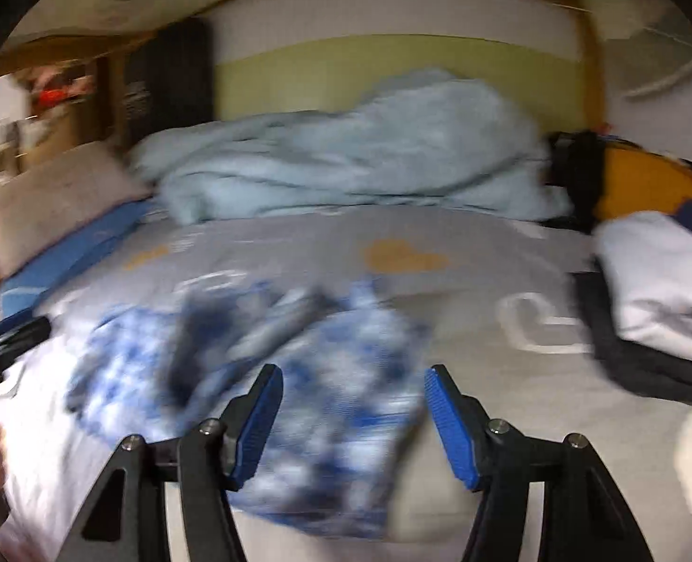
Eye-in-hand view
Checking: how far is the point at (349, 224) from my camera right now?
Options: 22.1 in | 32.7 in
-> 22.1 in
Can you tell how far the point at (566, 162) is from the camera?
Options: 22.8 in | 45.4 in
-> 22.8 in
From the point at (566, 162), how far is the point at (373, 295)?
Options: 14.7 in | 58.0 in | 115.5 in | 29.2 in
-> 29.2 in
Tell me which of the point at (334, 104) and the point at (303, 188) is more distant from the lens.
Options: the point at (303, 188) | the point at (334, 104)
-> the point at (334, 104)
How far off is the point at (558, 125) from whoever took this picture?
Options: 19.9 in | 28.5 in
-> 28.5 in
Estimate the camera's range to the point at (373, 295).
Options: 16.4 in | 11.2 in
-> 11.2 in
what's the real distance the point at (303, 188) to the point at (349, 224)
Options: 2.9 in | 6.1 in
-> 6.1 in
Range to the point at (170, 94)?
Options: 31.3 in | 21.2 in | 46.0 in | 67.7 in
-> 31.3 in
